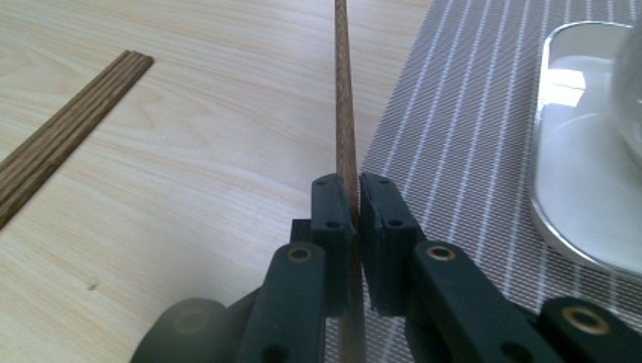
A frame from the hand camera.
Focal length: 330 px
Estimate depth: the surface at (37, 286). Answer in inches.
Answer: 6.0 inches.
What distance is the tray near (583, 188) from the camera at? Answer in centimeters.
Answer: 15.2 centimeters.
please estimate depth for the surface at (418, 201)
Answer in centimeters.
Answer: 15.7 centimeters.
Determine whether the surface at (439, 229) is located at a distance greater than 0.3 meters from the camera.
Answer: No.
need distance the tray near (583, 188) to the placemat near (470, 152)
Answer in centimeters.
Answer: 5.2 centimeters.
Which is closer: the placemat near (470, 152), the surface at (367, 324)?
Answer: The surface at (367, 324).
